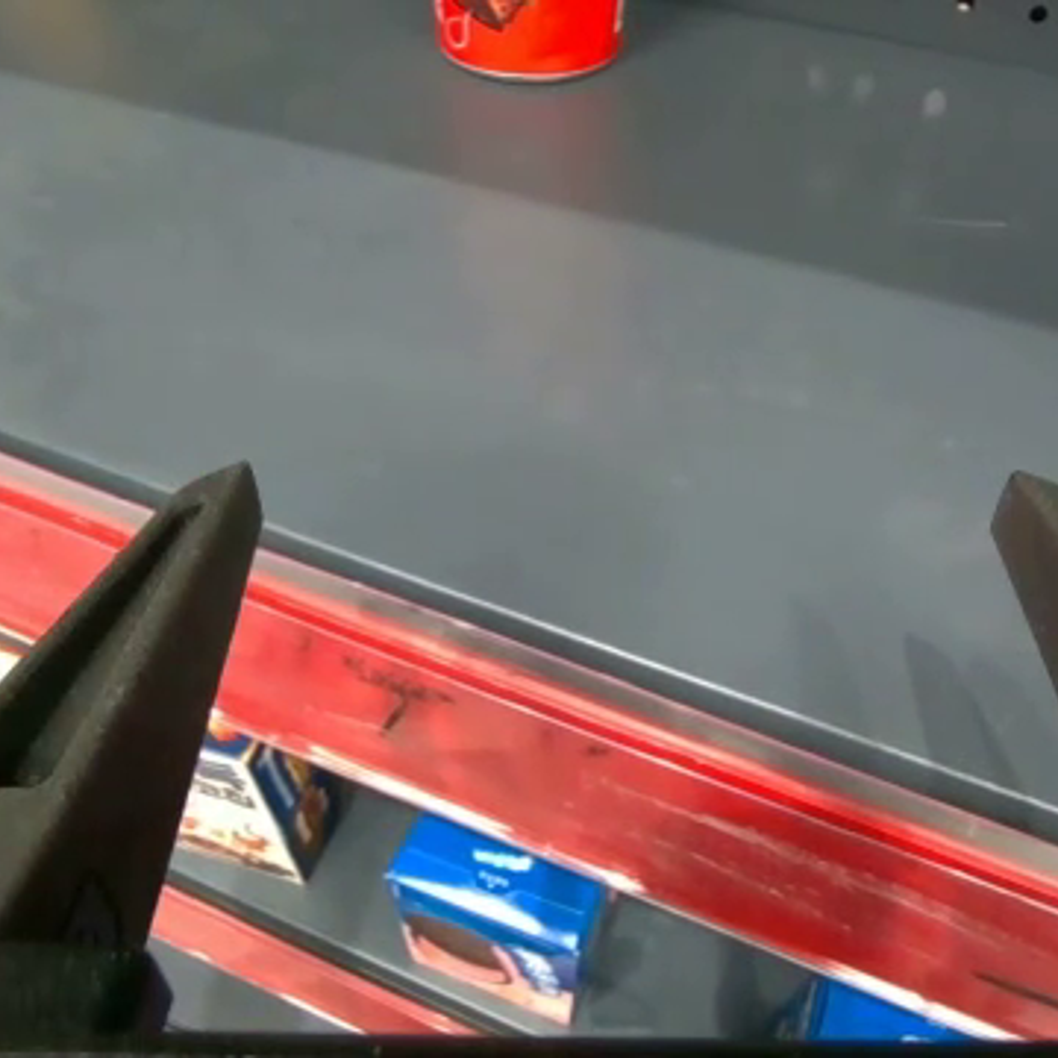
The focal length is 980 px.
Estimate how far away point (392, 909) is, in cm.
51.1
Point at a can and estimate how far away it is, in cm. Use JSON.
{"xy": [542, 57], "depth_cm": 32.1}
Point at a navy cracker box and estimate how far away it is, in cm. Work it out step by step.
Pixel: (501, 912)
Edge pixels: (389, 871), (589, 957)
Size in the image = sqrt((589 - 389)^2 + (957 - 871)^2) = 218 px
Actual size: about 9.2 cm
Distance from the camera = focal length * actual size / size in the image = 980 * 9.2 / 218 = 41.4 cm
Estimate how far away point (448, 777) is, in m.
0.186
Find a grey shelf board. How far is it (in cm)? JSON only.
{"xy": [639, 336], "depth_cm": 22.7}
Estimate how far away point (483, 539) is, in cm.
18.9
